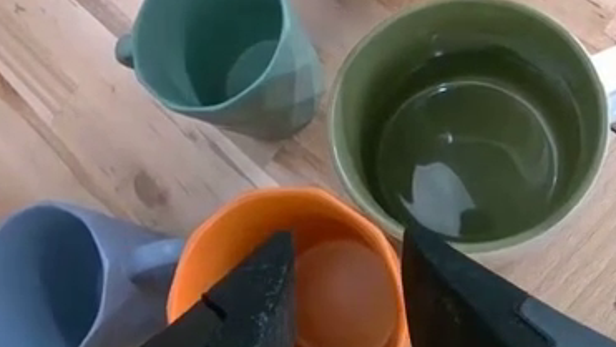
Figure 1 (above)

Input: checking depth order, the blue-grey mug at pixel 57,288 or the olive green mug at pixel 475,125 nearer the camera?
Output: The olive green mug.
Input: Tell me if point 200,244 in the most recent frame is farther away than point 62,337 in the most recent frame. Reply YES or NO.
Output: NO.
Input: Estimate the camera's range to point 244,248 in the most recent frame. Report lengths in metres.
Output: About 0.226 m.
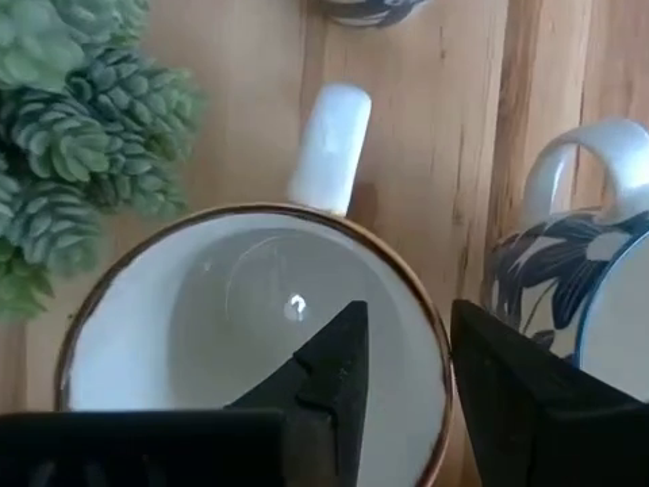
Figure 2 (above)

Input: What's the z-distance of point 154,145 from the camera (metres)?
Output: About 0.131 m.
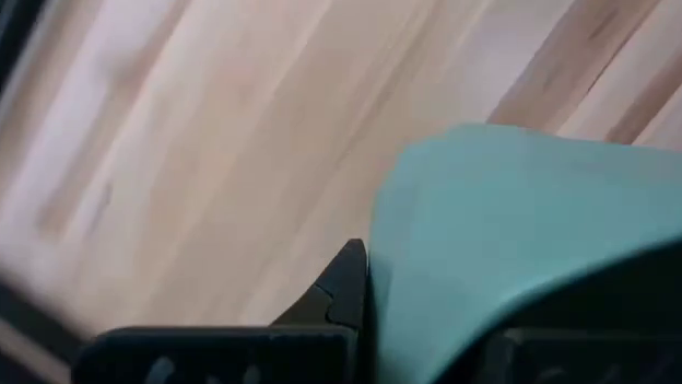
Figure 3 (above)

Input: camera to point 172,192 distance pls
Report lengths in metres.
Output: About 0.274 m.
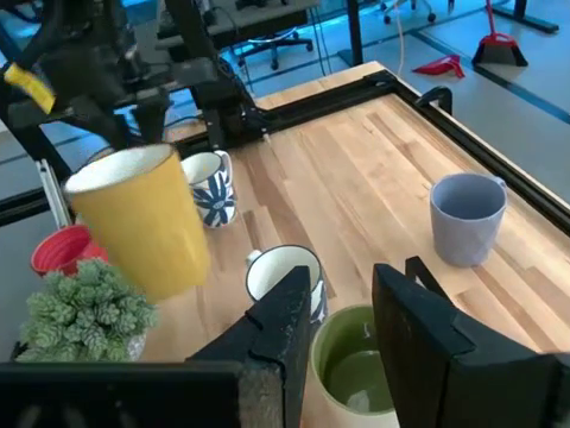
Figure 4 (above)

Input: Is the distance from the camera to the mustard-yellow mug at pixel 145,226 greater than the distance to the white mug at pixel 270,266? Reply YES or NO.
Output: NO.
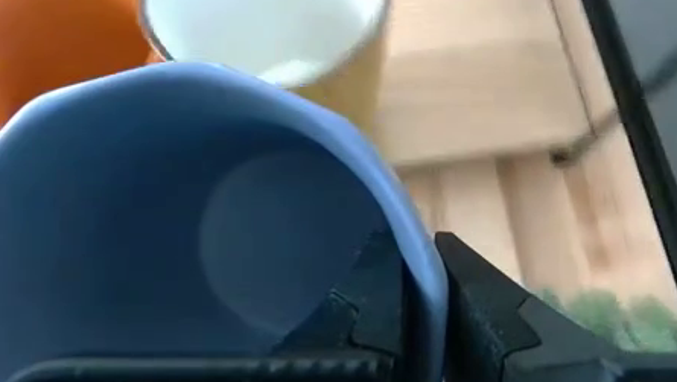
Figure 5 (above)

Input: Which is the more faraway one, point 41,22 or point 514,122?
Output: Point 514,122.
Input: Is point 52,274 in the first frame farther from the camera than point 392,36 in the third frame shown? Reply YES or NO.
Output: YES.
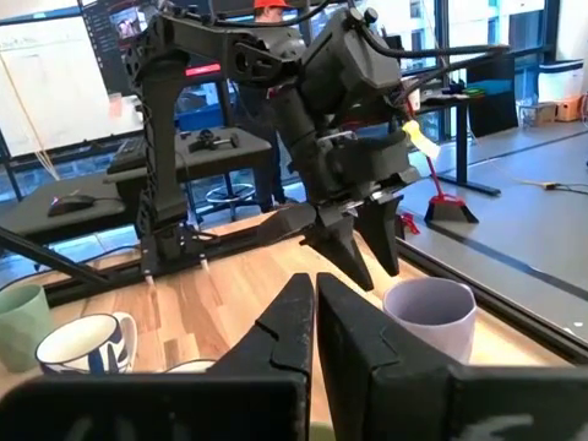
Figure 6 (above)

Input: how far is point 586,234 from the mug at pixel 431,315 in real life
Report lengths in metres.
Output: About 2.560 m.
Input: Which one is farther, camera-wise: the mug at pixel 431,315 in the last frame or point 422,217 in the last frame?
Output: Point 422,217 in the last frame.
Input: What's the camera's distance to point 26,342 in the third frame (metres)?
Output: About 0.303 m.
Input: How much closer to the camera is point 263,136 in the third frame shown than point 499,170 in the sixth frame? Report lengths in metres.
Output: 3.387 m.
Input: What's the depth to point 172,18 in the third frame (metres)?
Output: About 0.259 m.
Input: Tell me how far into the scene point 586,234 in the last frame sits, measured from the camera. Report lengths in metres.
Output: About 2.436 m.
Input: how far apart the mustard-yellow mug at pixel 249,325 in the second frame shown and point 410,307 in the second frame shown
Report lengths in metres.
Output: About 0.053 m.
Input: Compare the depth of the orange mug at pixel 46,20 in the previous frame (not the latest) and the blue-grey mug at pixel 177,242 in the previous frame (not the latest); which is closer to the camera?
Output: The blue-grey mug.
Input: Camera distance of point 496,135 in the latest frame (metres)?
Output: About 4.667 m.
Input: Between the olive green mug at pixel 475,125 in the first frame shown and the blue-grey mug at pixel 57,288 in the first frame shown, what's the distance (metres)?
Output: About 0.268 m.
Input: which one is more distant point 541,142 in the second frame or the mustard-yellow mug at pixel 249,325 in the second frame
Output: Point 541,142 in the second frame.
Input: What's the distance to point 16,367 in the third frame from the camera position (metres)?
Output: About 0.307 m.
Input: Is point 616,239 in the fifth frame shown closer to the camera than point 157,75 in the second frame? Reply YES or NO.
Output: NO.
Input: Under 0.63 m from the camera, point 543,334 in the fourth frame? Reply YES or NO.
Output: YES.
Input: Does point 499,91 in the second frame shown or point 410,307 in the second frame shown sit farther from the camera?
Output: Point 499,91 in the second frame shown.
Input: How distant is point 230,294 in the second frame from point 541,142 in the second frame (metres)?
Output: About 0.174 m.
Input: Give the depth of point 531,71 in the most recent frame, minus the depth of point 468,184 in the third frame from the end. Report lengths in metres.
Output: 4.225 m.
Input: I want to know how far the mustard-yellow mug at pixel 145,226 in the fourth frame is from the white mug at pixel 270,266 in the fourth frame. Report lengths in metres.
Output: About 0.178 m.
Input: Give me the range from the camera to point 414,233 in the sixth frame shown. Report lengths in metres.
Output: About 2.797 m.
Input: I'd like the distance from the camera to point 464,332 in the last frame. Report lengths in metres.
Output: About 0.370 m.
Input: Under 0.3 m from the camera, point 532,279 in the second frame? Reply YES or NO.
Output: YES.
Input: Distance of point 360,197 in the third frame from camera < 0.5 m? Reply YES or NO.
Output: YES.
